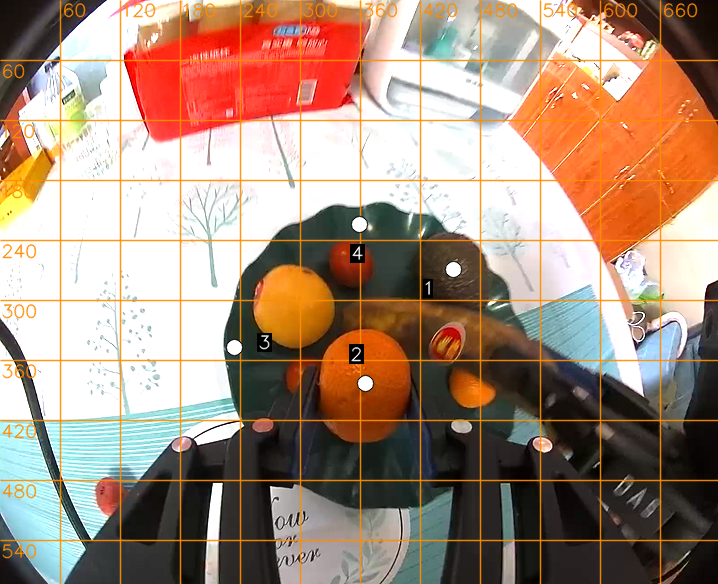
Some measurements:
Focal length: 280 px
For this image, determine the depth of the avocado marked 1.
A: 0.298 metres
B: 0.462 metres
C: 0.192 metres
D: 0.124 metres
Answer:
C
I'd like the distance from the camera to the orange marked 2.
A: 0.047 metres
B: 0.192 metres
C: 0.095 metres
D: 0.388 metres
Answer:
C
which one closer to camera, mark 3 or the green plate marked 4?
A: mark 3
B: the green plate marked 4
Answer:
A
